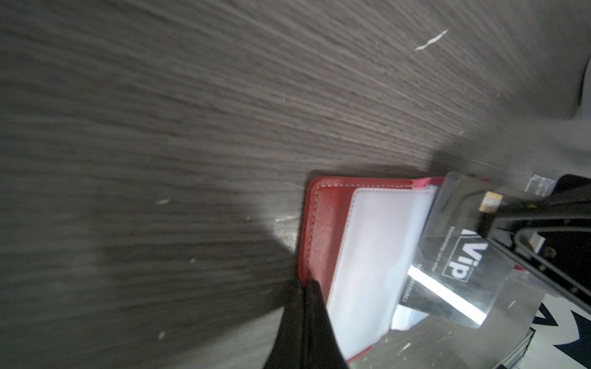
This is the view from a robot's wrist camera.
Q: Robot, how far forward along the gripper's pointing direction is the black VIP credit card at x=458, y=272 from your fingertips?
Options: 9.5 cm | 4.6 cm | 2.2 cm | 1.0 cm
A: 2.2 cm
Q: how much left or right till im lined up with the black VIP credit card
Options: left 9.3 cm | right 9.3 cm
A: right 9.3 cm
